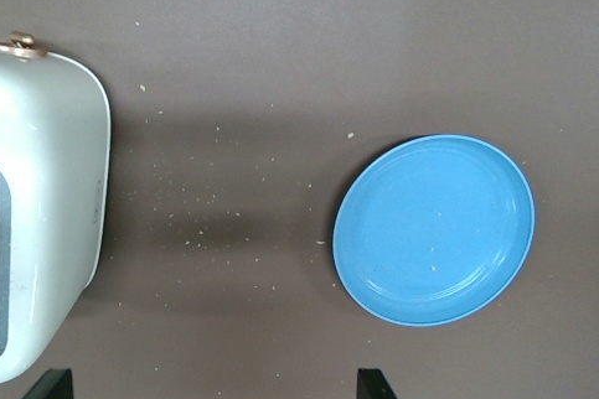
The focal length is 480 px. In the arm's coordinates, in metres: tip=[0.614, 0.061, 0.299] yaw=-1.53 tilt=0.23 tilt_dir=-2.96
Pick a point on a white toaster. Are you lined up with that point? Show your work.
White toaster: at (32, 205)
Going straight down, the gripper lands at: (224, 161)
Error right in the image ≈ -0.116 m
Error up in the image ≈ 0.016 m (as if seen from straight overhead; perspective puts the point's pixel below the landing spot)
Image right, in the arm's axes = (cos(yaw), sin(yaw)) = (cos(-1.53), sin(-1.53)) = (0.041, -0.999)
Image up, in the arm's axes = (-sin(yaw), cos(yaw)) = (0.999, 0.041)
Move = error right × image right + error up × image up = -0.116 × (0.041, -0.999) + 0.016 × (0.999, 0.041) = (0.011, 0.117) m
Goal = tip + move = (0.614, 0.061) + (0.011, 0.117) = (0.625, 0.178) m
Distance to move = √(0.011² + 0.117²) = 0.118 m
Lined up (within 0.02 m)? 0.118 ≥ 0.02, so no
